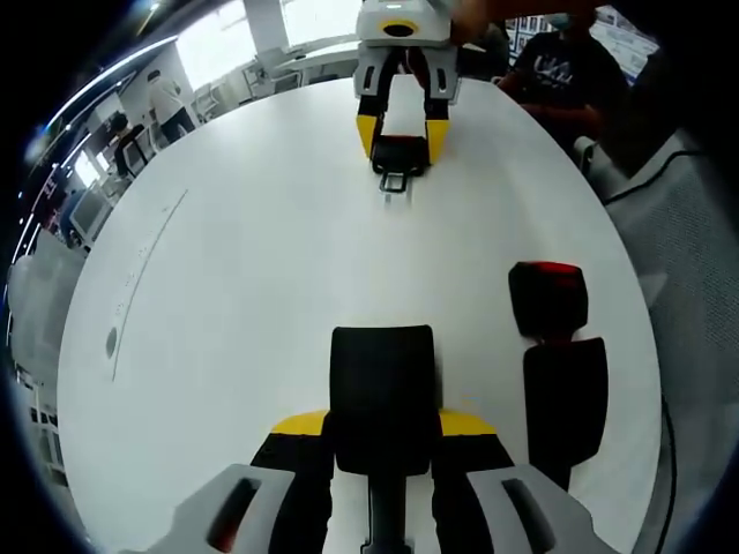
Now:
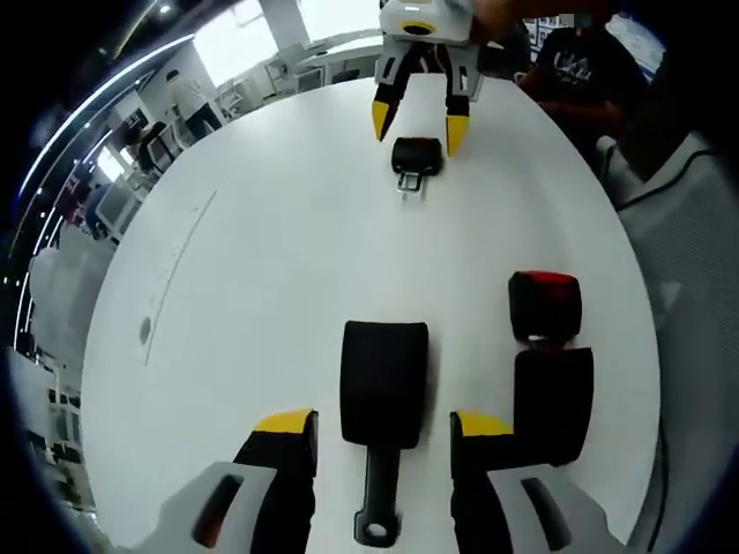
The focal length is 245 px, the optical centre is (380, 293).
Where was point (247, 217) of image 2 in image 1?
[217, 217]
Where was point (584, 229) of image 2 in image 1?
[573, 223]
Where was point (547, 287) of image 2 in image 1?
[552, 278]
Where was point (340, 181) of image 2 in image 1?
[317, 178]
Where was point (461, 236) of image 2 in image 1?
[452, 231]
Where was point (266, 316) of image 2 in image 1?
[237, 324]
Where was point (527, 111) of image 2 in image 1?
[506, 114]
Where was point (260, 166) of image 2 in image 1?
[232, 166]
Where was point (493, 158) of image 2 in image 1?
[477, 156]
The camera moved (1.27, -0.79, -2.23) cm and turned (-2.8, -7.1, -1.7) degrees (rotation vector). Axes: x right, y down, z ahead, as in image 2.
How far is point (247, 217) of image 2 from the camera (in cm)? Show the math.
In image 1: (217, 217)
Lens distortion: too large to triangulate
Estimated depth: about 26.9 cm
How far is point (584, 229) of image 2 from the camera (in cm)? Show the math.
In image 1: (573, 223)
Lens distortion: too large to triangulate
Estimated depth: about 17.7 cm
